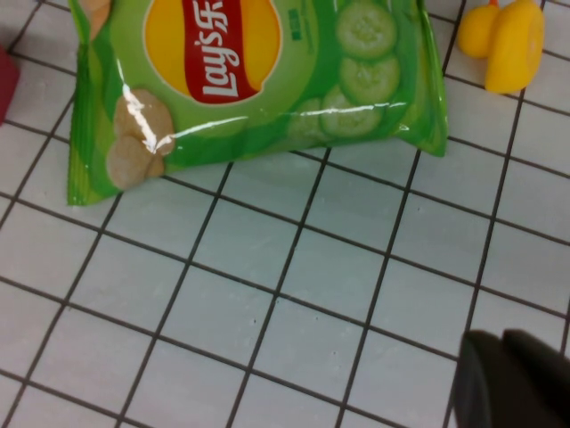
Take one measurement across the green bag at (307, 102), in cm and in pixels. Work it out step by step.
True span ≈ 19.4 cm
Endpoints: (75, 102), (444, 102)
Span in the image = 444 − 75 = 369 px
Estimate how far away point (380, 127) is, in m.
0.273
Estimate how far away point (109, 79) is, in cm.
25.6
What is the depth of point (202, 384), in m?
0.259
